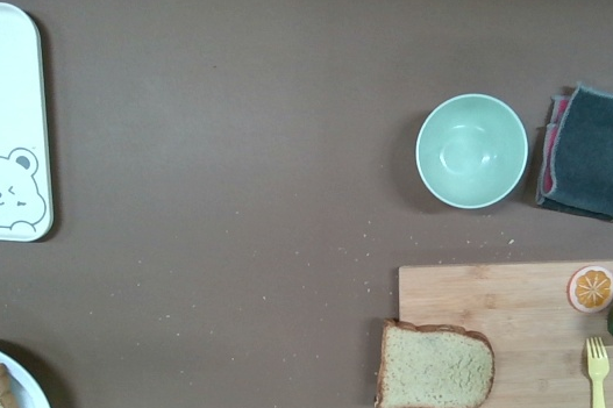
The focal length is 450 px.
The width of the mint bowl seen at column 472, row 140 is 11.9 cm.
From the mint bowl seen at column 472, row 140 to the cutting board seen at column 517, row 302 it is 20.3 cm.
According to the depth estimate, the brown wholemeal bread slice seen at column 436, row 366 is 54.8 cm from the camera.
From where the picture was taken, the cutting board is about 55.2 cm away.
